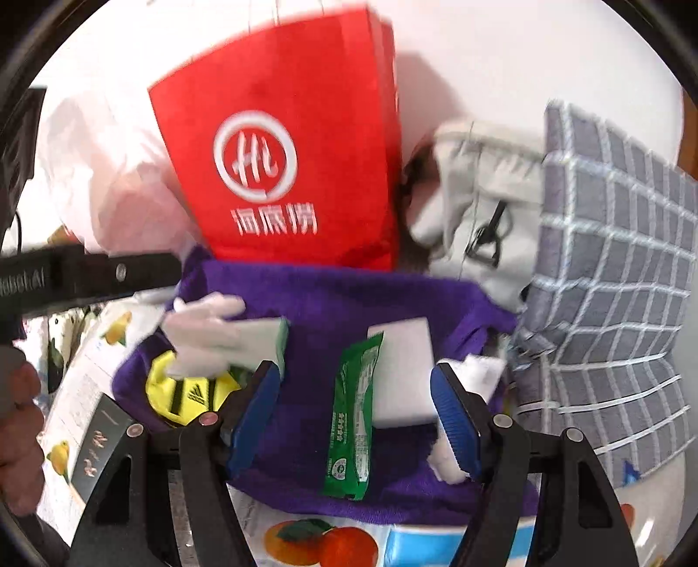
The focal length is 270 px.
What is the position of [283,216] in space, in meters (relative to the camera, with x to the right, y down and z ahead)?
(-0.067, -0.076, 0.240)

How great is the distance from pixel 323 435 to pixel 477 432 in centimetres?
15.2

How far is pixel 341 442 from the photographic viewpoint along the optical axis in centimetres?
17.2

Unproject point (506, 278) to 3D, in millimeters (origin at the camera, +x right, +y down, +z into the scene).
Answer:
(139, -16, 218)

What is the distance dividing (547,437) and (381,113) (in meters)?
0.210

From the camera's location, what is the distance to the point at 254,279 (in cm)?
28.9

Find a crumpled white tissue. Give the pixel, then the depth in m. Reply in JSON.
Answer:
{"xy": [482, 374], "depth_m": 0.164}

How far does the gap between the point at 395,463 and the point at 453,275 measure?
6.91 inches

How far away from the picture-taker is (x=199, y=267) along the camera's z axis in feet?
0.988

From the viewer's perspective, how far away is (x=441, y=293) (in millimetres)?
239

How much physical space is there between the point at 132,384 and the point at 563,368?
1.382ft

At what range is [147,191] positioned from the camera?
245 millimetres

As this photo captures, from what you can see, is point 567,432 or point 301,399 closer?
point 567,432

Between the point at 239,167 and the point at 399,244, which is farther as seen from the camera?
the point at 399,244

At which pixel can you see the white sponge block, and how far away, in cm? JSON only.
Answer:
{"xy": [403, 371], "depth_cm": 18.3}

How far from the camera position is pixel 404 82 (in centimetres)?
22.4

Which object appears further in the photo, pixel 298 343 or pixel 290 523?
pixel 298 343

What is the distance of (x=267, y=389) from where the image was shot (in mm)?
95

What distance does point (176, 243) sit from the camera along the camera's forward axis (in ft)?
0.947
